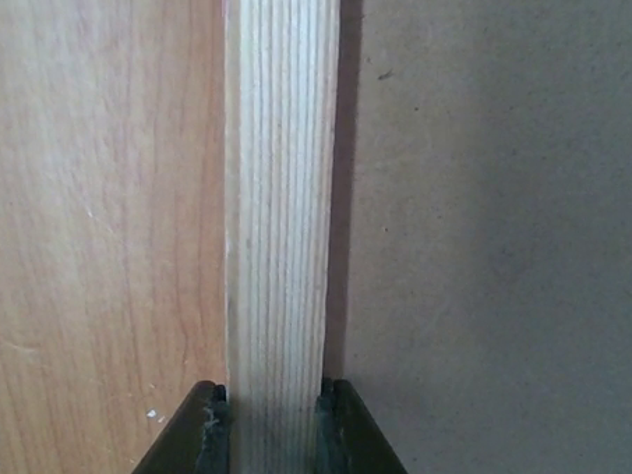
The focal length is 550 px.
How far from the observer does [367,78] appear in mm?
123

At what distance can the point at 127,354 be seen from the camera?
0.149 metres

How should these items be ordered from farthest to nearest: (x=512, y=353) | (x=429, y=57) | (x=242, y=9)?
(x=512, y=353) > (x=429, y=57) > (x=242, y=9)

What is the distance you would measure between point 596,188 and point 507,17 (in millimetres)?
47

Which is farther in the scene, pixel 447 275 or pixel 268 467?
pixel 447 275

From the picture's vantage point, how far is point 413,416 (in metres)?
0.151

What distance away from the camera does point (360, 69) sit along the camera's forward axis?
0.122 meters

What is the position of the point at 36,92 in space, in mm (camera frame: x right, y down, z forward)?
(-68, -35, 126)

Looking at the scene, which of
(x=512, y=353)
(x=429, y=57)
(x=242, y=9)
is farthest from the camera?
(x=512, y=353)

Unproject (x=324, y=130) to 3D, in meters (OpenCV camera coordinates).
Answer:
(0.001, -0.015, 0.079)

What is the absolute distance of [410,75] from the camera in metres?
0.125

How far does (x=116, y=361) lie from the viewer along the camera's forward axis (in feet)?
0.489

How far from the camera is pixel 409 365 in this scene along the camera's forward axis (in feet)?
0.479

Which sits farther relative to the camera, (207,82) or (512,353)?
(512,353)

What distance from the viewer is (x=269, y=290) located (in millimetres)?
81

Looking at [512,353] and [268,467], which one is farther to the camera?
[512,353]

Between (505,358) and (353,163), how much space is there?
6.6 centimetres

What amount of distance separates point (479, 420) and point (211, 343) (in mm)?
75

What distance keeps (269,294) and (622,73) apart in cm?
10.1

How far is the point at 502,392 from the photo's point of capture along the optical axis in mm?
151

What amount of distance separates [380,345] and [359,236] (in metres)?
0.030

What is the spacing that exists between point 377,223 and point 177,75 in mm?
60

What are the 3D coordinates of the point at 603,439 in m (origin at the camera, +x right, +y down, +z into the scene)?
(0.078, 0.055, 0.158)
